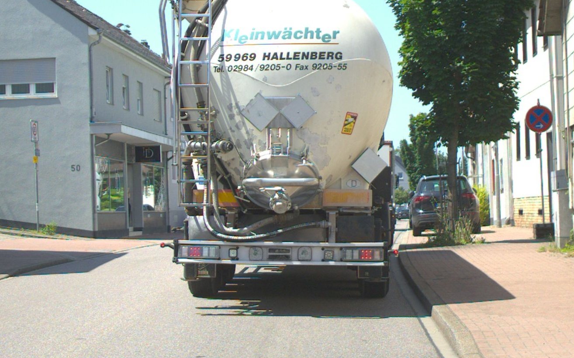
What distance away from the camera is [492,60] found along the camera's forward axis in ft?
96.4

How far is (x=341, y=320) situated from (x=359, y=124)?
2118mm

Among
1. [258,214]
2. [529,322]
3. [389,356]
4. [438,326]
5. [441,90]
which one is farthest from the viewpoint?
[441,90]

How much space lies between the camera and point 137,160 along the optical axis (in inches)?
2121

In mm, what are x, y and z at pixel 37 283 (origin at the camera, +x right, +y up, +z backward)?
(-3881, -1618, -23174)

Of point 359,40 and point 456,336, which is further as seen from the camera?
point 359,40

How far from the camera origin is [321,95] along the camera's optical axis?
16.0m

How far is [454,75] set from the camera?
29.6 m

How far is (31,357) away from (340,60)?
5118 millimetres

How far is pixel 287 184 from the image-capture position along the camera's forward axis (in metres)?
15.7

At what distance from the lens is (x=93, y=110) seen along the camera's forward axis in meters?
47.9

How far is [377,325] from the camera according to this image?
15.3 meters

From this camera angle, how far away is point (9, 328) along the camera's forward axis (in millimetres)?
15587

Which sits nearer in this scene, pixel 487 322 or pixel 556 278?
pixel 487 322

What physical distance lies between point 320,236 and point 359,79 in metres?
1.82

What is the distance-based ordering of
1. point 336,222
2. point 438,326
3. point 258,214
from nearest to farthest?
point 438,326
point 258,214
point 336,222

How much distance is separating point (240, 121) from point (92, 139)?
106 ft

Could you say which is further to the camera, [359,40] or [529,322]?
[359,40]

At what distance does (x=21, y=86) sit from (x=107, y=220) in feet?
16.9

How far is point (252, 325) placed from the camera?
15.4m

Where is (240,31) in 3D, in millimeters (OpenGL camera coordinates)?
(-502, 1587, -16169)

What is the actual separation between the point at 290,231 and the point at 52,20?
32969 mm

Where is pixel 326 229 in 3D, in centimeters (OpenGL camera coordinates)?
(43, -54, -1620)
